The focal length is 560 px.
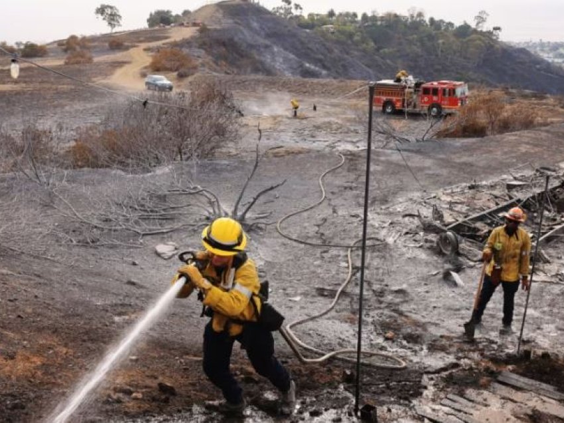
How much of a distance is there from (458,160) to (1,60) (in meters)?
40.2

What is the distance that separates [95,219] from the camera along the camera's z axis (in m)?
9.68

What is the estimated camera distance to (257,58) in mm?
58094

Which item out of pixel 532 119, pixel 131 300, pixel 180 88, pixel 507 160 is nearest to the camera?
pixel 131 300

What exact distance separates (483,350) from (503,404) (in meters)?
1.37

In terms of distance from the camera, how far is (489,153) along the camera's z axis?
15891 mm

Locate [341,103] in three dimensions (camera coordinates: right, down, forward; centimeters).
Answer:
(347, -630, 3275)

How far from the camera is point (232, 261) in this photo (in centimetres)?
387

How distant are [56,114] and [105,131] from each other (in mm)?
13161

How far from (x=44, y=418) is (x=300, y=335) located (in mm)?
3038

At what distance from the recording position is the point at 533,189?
38.4 feet

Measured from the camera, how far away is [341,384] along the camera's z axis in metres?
4.87

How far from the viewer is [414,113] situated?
2778 cm

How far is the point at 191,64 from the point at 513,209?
3717cm

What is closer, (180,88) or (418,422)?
(418,422)

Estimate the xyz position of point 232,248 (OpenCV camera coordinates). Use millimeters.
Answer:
(-333, 248, 3771)

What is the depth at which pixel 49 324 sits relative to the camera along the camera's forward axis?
5.08 m

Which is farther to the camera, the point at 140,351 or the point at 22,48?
the point at 22,48

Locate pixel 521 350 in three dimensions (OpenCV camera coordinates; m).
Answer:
(2.52, 1.47, 5.91)

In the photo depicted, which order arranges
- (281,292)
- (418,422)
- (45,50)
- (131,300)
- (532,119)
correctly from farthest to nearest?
1. (45,50)
2. (532,119)
3. (281,292)
4. (131,300)
5. (418,422)

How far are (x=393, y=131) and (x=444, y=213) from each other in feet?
31.1

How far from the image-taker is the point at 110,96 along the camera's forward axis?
30.8m

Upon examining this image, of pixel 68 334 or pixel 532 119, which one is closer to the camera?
pixel 68 334
